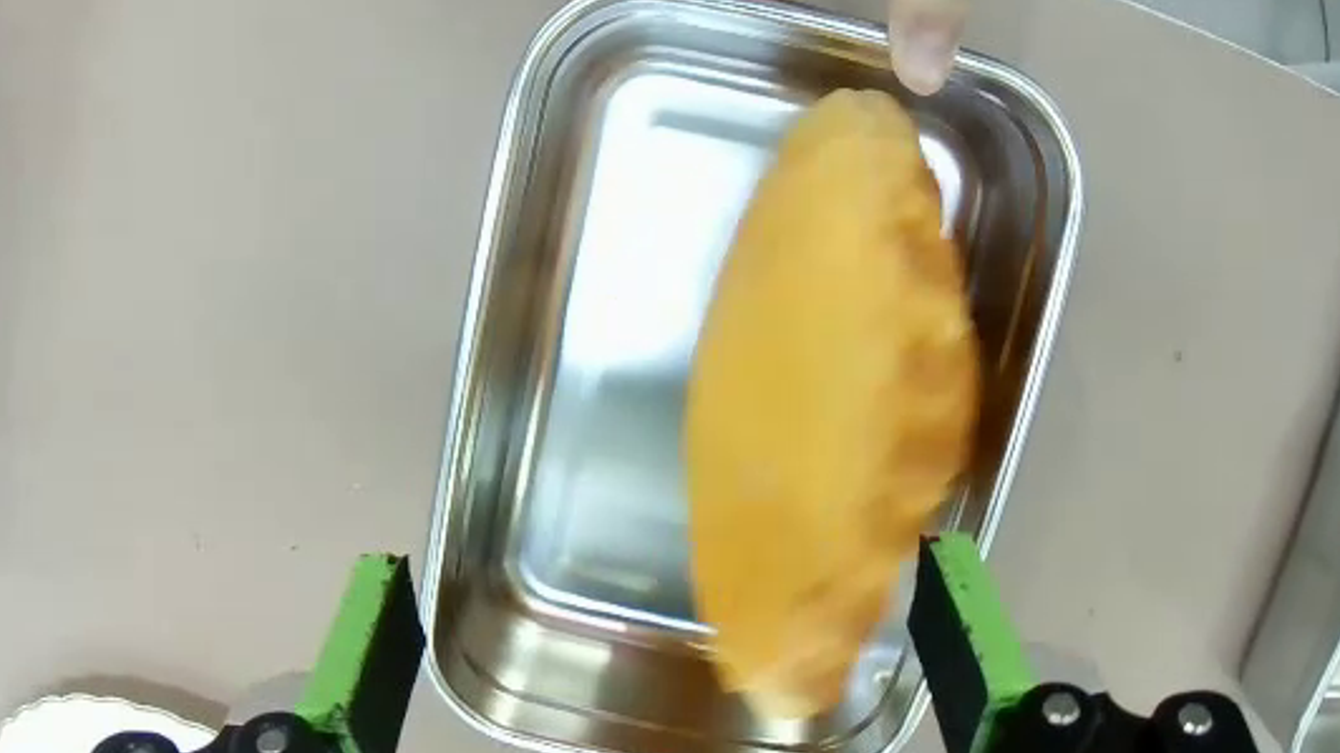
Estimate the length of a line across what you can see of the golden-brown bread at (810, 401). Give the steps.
Real size ~ 6.8 cm
Endpoints: (690, 377), (969, 433)
Apparent size = sqrt((969 - 690)**2 + (433 - 377)**2) = 285 px
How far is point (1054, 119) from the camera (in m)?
0.180
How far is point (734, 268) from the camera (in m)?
0.216
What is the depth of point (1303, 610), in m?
0.224
